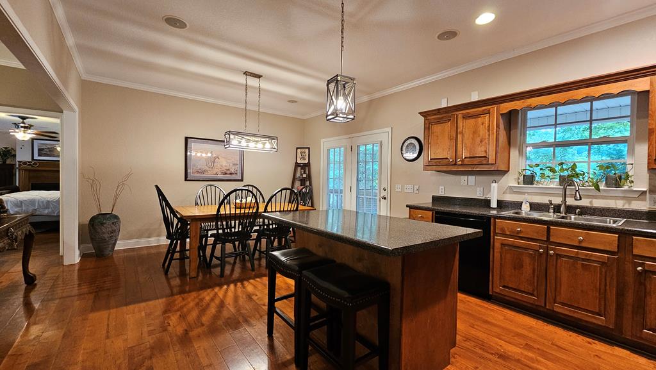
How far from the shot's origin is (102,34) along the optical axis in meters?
2.96

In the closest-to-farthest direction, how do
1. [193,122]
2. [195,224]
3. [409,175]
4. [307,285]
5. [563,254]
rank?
[307,285] < [563,254] < [195,224] < [409,175] < [193,122]

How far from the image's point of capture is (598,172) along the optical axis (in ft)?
8.82

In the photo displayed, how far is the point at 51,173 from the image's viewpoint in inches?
302

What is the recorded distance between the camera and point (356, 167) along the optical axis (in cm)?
515

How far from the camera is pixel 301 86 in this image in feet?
14.8

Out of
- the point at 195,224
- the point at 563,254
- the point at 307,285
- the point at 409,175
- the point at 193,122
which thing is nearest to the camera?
the point at 307,285

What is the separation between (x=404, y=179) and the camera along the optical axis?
4.30m

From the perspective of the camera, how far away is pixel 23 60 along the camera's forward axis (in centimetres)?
202

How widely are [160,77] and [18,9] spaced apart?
271cm

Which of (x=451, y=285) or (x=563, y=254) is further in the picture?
(x=563, y=254)

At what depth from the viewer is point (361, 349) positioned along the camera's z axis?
6.14ft

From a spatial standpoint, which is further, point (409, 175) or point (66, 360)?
point (409, 175)

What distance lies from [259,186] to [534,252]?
4.70 meters

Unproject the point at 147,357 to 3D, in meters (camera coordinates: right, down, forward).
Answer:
(-1.18, 1.12, 1.87)

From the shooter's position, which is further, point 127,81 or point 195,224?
point 127,81

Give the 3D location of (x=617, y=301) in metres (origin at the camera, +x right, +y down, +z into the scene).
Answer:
(2.12, 0.85, 2.10)

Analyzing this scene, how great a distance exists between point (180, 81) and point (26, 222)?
2.53 m

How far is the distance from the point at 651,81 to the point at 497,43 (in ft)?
4.13

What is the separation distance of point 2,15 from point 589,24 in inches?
164

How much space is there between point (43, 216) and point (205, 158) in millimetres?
3943

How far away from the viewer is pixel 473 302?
2.81m

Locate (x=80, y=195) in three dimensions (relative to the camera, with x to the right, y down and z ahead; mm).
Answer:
(-3557, 156, 4137)
